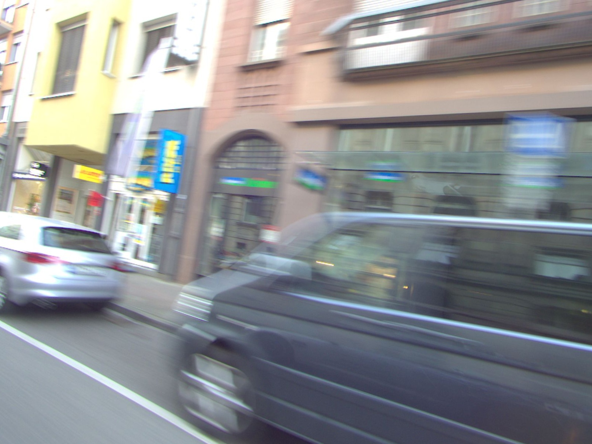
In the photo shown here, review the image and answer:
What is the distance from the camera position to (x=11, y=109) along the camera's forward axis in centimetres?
1604

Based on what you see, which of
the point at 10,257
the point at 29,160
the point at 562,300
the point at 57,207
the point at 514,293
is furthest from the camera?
the point at 57,207

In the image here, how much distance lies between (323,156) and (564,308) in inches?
244

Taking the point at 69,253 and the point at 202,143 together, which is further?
the point at 202,143

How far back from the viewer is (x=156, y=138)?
11.4 metres

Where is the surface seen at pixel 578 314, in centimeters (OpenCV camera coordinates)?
(147, 47, 195)

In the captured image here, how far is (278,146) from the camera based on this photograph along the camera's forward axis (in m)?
9.20

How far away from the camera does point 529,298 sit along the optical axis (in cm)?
206

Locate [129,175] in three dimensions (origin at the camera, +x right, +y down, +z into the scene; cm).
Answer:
(-365, -97, 789)

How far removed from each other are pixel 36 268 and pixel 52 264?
200 millimetres

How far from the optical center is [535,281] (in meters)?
2.07

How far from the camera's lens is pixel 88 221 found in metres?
17.1

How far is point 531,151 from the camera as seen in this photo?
4075mm

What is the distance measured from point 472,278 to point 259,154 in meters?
7.85

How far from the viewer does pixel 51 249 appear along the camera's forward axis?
16.6 ft

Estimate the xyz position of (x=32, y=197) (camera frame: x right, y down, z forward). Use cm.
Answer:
(-1157, -102, 1559)

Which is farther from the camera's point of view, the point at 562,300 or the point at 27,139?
the point at 27,139

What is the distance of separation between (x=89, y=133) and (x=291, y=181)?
7.74 metres

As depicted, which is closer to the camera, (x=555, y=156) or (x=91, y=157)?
(x=555, y=156)

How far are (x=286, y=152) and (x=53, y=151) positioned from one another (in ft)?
32.7

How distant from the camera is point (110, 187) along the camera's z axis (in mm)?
12158

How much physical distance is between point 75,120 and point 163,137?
4.11m

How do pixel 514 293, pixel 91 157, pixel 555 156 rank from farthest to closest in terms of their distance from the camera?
pixel 91 157 → pixel 555 156 → pixel 514 293
